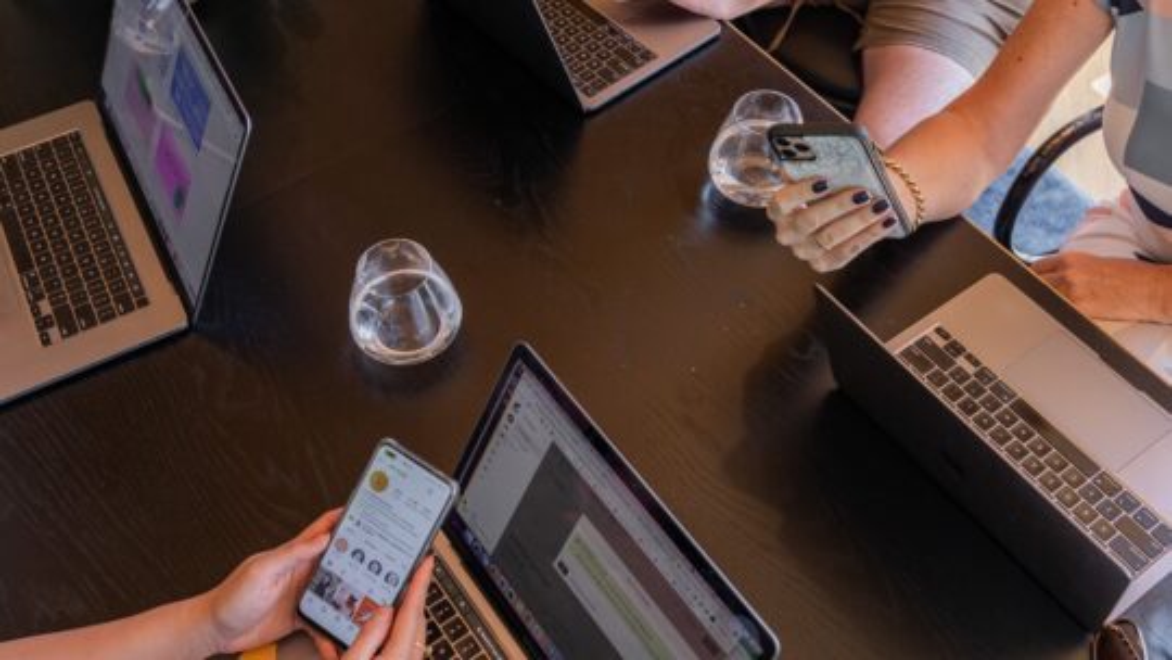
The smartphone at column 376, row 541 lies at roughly 1.19 m from the camera.
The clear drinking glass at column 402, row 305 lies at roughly 1.35 m from the camera.
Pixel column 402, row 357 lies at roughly 1.35 m from the camera.
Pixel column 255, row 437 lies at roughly 1.33 m from the camera.
